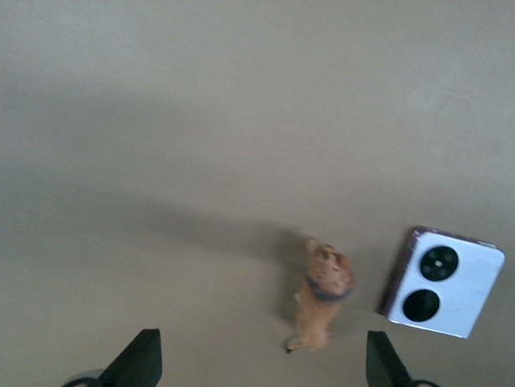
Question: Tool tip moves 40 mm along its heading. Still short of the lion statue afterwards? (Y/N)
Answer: Y

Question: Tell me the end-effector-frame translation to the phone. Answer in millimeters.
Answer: 139 mm to the right, 1 mm up, 120 mm forward

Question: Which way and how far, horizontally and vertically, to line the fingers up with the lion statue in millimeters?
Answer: 32 mm to the right, 9 mm up

